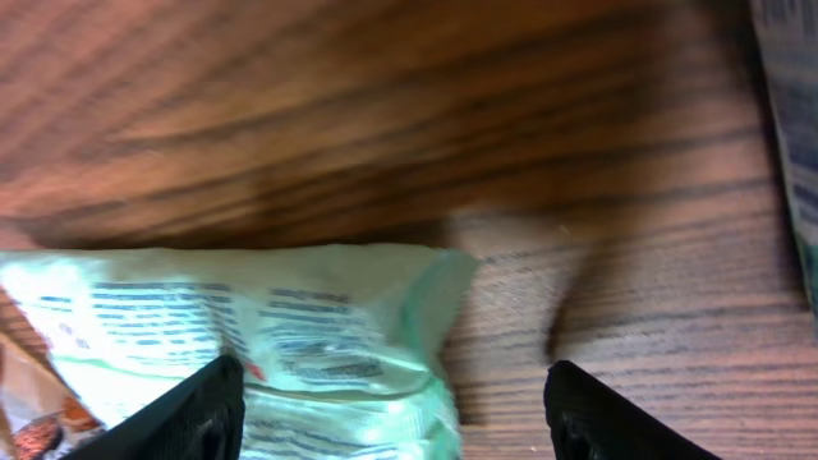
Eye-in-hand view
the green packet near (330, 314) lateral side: Left
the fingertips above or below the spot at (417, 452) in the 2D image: Above
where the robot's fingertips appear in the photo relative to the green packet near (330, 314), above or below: Below
